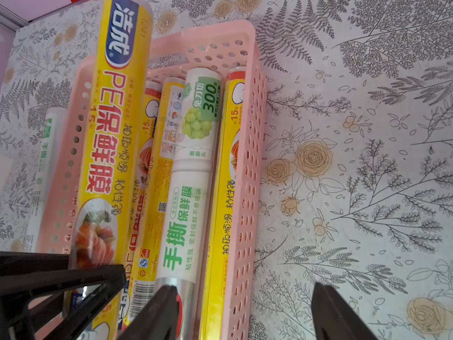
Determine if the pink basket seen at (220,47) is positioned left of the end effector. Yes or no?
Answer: Yes
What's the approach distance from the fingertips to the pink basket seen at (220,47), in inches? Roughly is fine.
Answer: 9
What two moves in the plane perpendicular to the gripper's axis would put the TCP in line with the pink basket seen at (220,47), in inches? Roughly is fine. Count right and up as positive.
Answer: [-1, 3]
